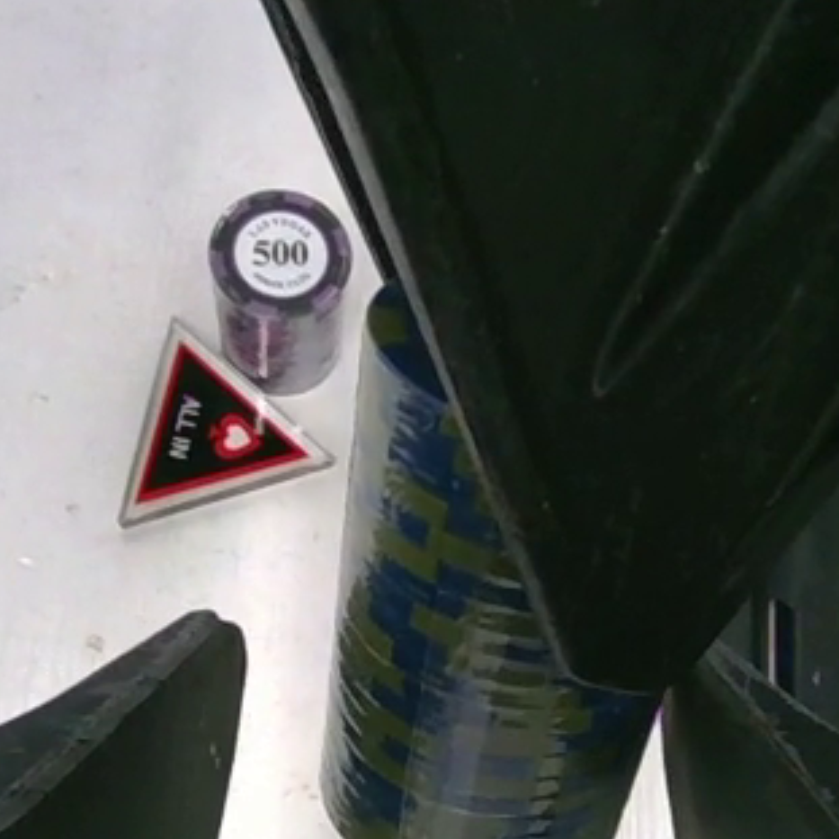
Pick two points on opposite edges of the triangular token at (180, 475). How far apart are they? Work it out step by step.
Real span ≈ 5.6 cm
Edges: (141, 522), (255, 389)
Span in the image = √((255 - 141)² + (522 - 389)²) = 175 px
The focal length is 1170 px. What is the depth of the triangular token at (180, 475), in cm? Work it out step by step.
Distance = focal length × real span / span in the image = 1170 × 5.6 / 175 = 37.4 cm
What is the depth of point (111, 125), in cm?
40.1
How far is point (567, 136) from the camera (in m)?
0.07
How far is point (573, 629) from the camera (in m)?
0.10
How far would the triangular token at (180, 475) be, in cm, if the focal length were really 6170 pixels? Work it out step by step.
Distance = focal length × real span / span in the image = 6170 × 5.6 / 175 = 197.4 cm
